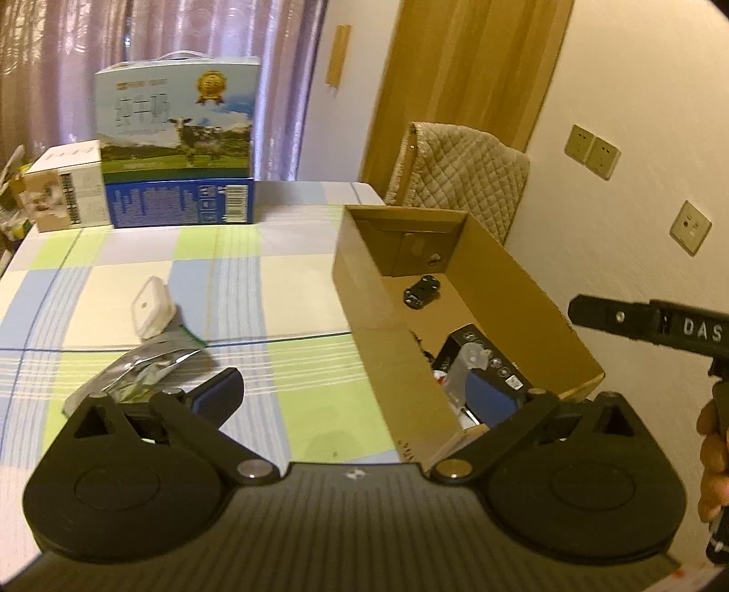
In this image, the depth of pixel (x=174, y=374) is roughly 356 mm.
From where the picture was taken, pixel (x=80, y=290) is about 401 mm away.
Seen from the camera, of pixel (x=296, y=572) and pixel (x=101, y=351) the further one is pixel (x=101, y=351).
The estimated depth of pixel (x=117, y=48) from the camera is 887 mm.
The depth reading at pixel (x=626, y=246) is 623 mm.
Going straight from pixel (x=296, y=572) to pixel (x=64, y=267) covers 625 mm.
